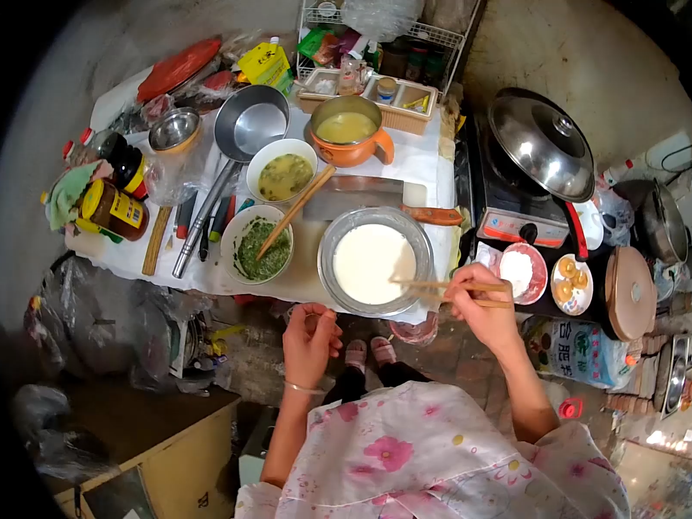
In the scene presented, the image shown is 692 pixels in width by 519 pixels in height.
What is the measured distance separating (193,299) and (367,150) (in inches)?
35.41

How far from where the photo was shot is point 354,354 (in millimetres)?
1210

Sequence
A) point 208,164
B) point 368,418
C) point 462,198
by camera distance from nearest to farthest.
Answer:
point 368,418, point 208,164, point 462,198

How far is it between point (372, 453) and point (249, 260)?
1.218ft

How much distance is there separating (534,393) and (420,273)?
0.867ft

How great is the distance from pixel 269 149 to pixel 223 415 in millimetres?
1215

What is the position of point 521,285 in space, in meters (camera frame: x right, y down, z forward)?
(0.445, 0.063, 0.569)

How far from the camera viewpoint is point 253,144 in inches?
21.56

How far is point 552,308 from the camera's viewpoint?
0.56 metres

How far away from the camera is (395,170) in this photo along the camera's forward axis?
0.53 meters

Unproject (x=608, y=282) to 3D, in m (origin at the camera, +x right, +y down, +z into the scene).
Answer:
(0.754, 0.059, 0.485)

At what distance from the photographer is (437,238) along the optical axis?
0.50 meters

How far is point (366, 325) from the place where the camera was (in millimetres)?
1253

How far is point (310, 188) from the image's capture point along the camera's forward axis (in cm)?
40.4

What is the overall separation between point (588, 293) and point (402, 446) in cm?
71.5

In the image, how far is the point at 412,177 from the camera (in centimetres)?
52.1

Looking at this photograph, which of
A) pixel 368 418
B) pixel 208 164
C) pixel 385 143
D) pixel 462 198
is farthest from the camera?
pixel 462 198

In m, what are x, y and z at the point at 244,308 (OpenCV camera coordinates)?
(-0.530, 0.242, 1.285)

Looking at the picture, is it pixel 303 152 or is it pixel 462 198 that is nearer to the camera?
pixel 303 152

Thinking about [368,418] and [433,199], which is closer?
[368,418]

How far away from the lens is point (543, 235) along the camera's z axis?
1.788 feet

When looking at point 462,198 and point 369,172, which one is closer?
point 369,172

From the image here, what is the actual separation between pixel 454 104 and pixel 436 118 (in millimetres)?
126
